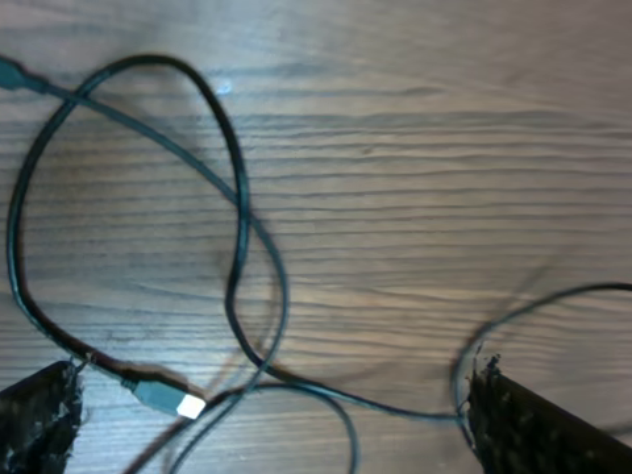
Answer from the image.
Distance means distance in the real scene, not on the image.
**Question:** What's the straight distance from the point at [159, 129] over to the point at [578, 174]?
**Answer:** Roughly 26.6 centimeters

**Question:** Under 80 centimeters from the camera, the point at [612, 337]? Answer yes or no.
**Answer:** Yes

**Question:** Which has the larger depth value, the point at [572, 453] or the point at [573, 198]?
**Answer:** The point at [573, 198]

